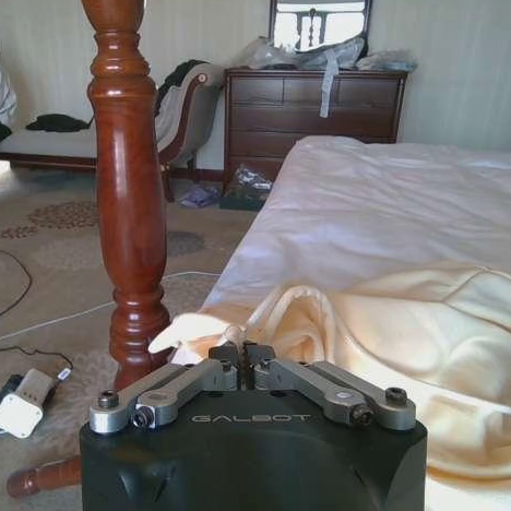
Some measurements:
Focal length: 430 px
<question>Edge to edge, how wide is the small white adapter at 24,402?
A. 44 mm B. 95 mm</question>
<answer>B.</answer>
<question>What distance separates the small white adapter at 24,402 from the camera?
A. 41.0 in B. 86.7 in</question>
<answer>A.</answer>
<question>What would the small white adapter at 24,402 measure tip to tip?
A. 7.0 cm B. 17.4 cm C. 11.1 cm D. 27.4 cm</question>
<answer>B.</answer>
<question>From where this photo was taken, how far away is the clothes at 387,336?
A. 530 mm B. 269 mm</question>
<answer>B.</answer>
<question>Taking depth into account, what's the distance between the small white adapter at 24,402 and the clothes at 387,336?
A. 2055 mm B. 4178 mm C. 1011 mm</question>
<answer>C.</answer>
